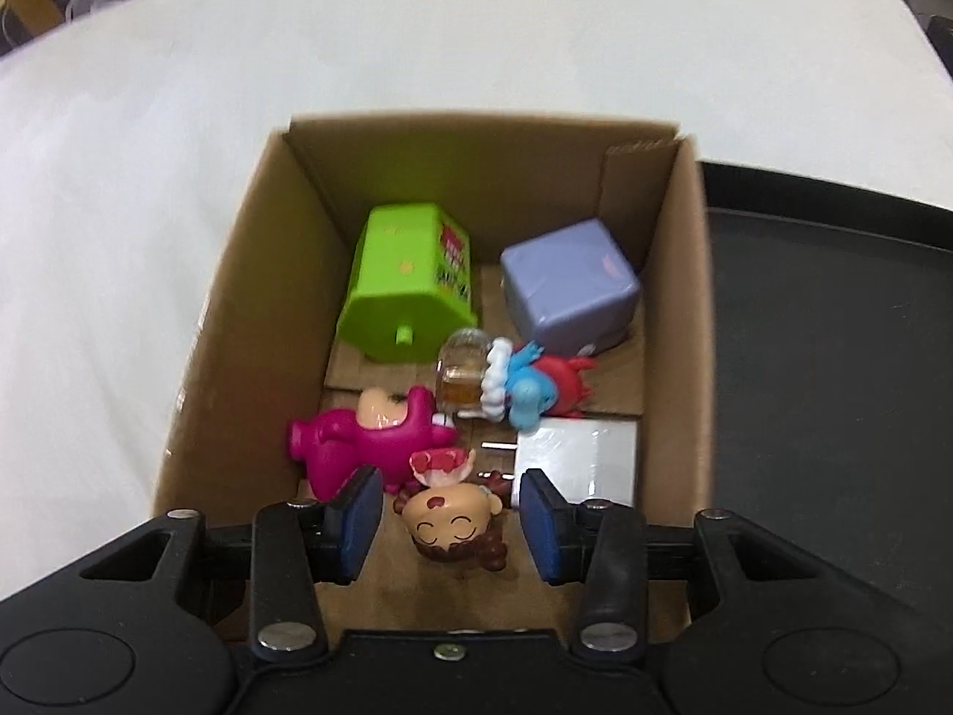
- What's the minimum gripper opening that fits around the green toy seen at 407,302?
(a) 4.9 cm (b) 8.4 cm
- a
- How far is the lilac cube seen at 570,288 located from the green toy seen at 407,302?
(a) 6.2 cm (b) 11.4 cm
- a
